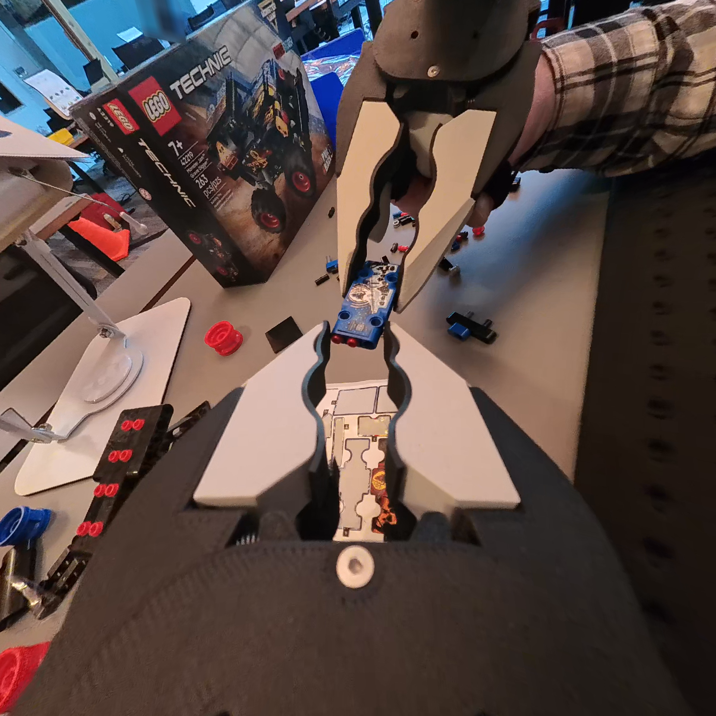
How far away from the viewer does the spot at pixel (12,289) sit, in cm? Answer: 98 cm
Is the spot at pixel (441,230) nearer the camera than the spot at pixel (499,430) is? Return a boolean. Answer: false
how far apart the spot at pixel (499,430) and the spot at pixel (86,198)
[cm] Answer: 180 cm
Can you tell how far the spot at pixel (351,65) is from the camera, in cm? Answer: 46 cm
